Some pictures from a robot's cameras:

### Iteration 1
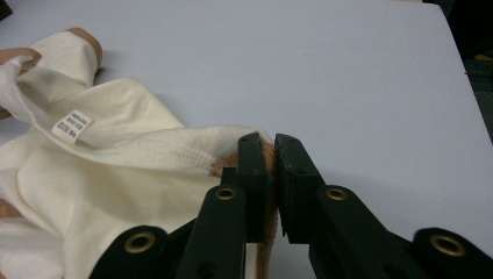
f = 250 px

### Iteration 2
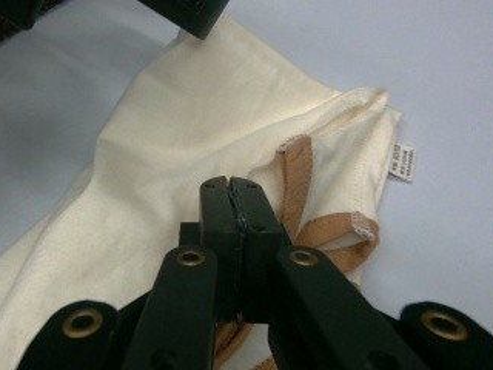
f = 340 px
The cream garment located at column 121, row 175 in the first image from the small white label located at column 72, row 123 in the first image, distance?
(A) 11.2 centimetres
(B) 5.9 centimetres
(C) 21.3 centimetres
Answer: (B) 5.9 centimetres
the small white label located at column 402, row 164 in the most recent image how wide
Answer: 1.2 centimetres.
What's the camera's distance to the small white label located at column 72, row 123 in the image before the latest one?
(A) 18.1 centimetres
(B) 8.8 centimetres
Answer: (A) 18.1 centimetres
